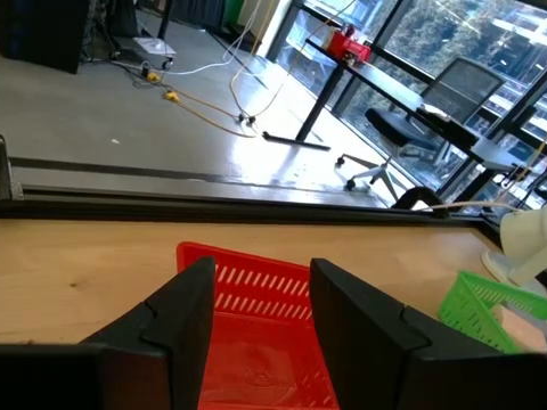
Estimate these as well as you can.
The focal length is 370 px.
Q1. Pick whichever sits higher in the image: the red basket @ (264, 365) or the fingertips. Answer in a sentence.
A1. The fingertips are higher in the image.

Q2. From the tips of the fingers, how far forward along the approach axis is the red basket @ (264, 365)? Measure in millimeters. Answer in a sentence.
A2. The red basket @ (264, 365) lies ahead of the gripper tips, along the gripper axis, by 122 mm.

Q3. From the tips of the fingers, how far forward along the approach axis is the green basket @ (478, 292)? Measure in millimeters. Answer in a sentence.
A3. The green basket @ (478, 292) lies ahead of the gripper tips, along the gripper axis, by 258 mm.

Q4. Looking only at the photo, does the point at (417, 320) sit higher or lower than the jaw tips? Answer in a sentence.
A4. In the photo, the point at (417, 320) appears lower than the jaw tips.

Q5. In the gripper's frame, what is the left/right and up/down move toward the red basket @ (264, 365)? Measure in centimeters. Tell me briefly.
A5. Move the gripper 1.8 cm right and 14.8 cm down.

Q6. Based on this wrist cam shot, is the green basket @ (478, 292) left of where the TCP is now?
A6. Nope.

